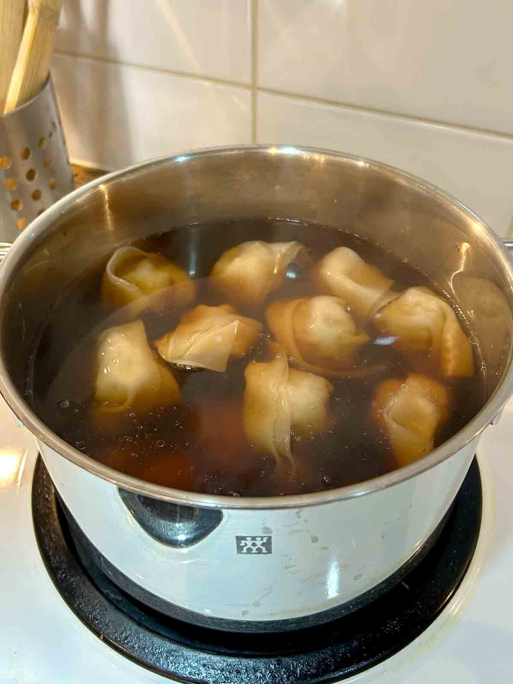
Looking at the picture, what's the actual width of the dumpling wrapper at column 282, row 405?
roughly 40 mm
Need to know how long the brown broth at column 217, row 397 is before moving on.
roughly 219 mm
